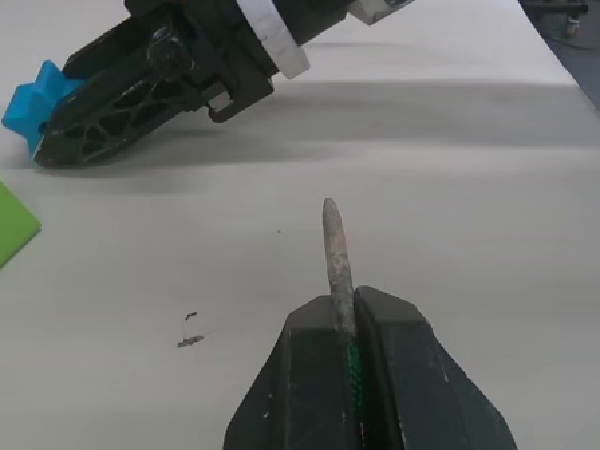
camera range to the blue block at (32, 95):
0.212 m
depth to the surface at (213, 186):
0.208 m
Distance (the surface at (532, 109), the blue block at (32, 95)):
0.218 m
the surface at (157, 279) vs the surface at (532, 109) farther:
The surface at (532, 109)
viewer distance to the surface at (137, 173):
0.218 m
